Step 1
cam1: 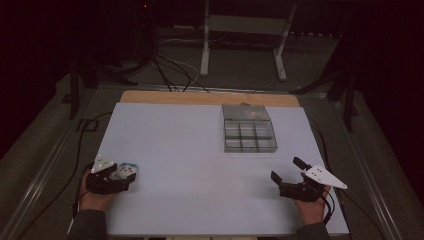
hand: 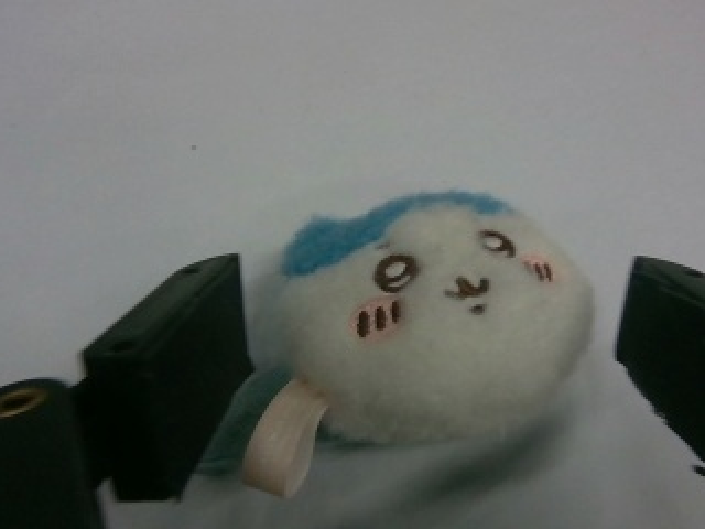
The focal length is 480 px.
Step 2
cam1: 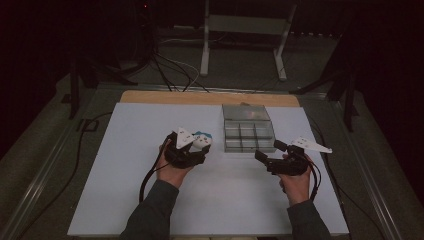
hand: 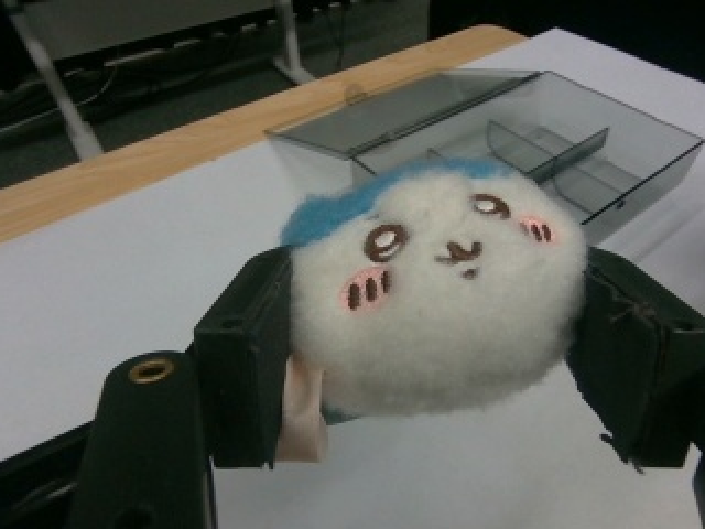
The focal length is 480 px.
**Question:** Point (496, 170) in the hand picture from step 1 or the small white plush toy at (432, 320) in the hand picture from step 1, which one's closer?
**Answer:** the small white plush toy at (432, 320) in the hand picture from step 1

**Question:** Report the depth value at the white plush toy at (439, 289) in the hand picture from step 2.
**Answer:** 7.0 cm

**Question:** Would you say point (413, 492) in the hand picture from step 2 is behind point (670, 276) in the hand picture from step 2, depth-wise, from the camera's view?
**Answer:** nope

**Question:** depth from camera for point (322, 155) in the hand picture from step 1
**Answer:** 14.6 cm

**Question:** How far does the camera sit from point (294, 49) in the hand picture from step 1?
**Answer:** 17.3 cm

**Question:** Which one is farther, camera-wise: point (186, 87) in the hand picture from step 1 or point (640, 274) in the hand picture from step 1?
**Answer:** point (186, 87) in the hand picture from step 1

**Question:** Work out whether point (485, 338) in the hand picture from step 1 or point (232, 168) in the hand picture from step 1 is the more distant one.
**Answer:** point (232, 168) in the hand picture from step 1

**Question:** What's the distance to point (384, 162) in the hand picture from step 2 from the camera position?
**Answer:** 29.3 cm

